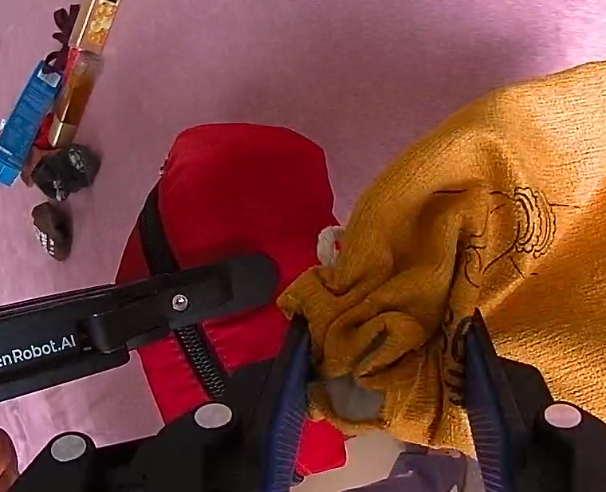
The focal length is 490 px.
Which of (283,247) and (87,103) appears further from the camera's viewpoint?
(87,103)

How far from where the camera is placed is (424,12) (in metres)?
0.245

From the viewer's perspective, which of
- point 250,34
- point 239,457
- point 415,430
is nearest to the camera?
point 239,457

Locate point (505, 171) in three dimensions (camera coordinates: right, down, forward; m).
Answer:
(0.049, -0.018, 0.111)

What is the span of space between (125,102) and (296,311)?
420 mm

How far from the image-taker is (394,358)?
0.355ft

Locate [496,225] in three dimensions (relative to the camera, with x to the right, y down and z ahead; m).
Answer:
(0.047, -0.005, 0.112)

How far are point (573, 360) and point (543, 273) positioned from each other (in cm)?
2.6

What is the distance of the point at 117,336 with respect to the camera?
0.418 ft

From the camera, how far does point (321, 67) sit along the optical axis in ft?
0.957

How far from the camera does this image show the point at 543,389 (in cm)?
8.2

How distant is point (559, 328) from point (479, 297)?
27 millimetres

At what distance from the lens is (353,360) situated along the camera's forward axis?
4.33 inches

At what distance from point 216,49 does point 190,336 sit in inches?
10.84

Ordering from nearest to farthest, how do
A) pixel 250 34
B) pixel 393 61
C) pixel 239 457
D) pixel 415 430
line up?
pixel 239 457 → pixel 415 430 → pixel 393 61 → pixel 250 34

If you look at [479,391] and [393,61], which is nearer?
[479,391]

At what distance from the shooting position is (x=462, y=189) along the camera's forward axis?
114 millimetres

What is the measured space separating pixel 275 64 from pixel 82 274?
0.337m

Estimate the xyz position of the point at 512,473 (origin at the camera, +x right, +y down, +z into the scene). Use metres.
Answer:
(0.031, 0.036, 0.065)

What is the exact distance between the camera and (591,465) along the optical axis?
59mm

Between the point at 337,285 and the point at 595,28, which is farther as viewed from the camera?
the point at 595,28

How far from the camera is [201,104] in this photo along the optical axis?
376mm

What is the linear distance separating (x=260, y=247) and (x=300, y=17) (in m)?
0.203
